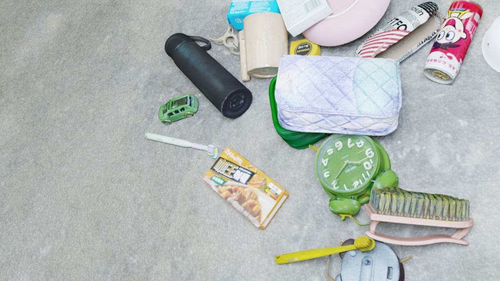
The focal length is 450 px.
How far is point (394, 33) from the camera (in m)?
0.741
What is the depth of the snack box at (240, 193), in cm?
78.0
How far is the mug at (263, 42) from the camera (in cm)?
85.9
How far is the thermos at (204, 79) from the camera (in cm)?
90.8
